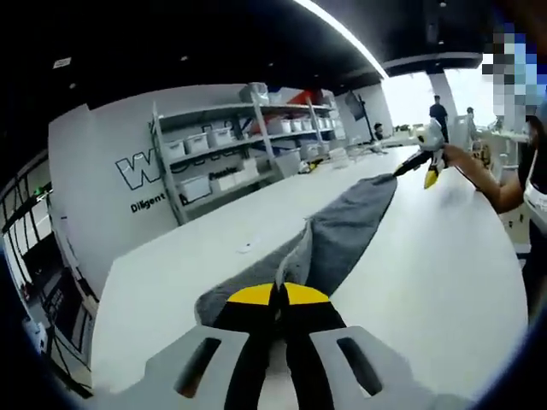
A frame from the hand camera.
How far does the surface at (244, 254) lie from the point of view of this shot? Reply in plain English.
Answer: The surface at (244, 254) sits about 41 centimetres away.
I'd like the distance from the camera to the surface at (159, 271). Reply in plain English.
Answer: It's 42 centimetres away.
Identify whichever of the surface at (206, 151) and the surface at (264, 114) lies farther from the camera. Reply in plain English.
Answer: The farther one is the surface at (264, 114).
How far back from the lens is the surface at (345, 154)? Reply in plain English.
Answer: Maybe 116 centimetres.
